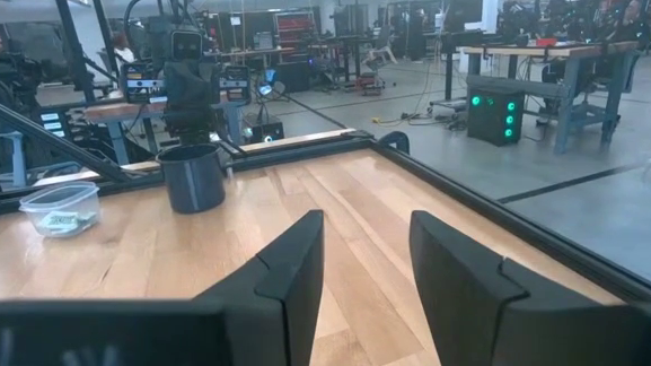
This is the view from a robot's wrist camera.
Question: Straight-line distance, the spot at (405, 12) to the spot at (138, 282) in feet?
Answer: around 17.1 feet

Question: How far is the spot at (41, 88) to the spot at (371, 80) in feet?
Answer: around 13.0 feet

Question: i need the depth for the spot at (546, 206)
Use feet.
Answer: around 8.0 feet

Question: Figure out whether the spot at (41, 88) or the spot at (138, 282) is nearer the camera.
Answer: the spot at (138, 282)

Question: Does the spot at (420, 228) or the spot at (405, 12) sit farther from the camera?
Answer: the spot at (405, 12)

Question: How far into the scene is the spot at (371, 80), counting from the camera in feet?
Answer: around 16.6 feet

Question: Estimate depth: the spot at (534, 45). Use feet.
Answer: around 9.7 feet

